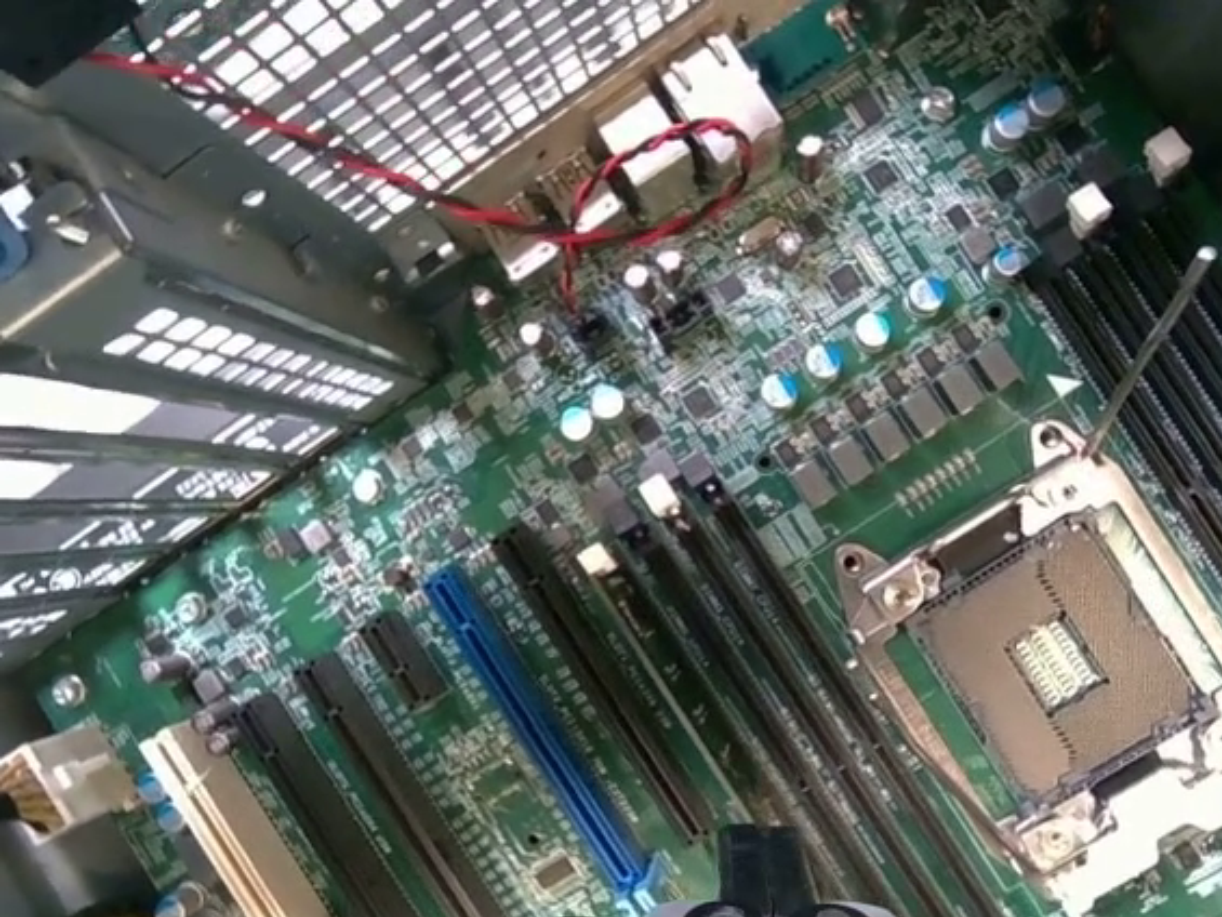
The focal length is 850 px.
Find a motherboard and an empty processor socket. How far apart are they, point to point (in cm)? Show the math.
Motherboard: pixel (714, 433), depth ≈ 21.3 cm
Empty processor socket: pixel (1054, 647), depth ≈ 20.8 cm
Difference in the image plane ≈ 9.9 cm
Depth difference = 21.3 − 20.8 = 0.5 cm
Distance = √(difference in the image plane² + depth difference²) = √(9.9² + 0.5²) = 9.9 cm
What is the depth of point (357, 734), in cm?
21.3
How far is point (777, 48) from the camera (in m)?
0.198
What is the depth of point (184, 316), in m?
0.129
